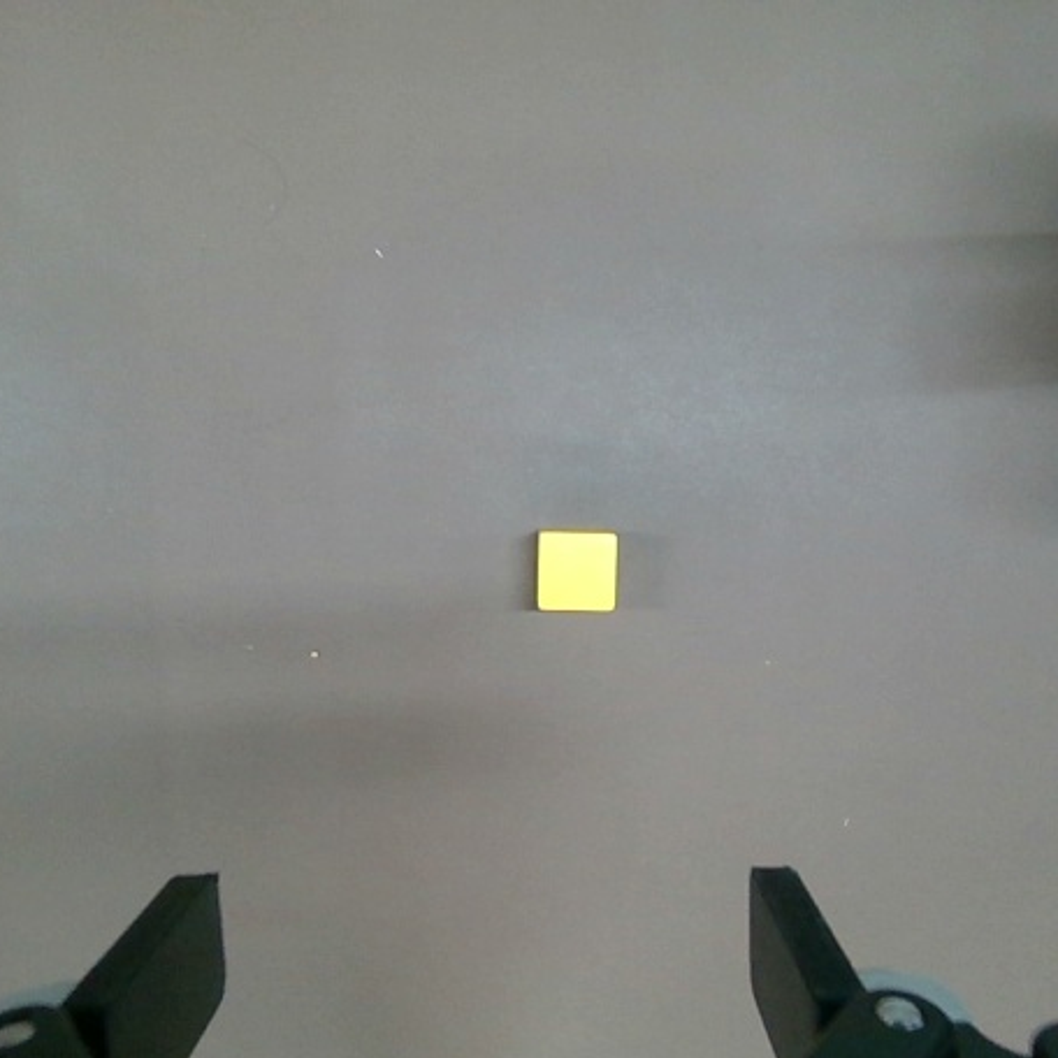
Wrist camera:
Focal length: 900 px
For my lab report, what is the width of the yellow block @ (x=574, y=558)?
~4.8 centimetres
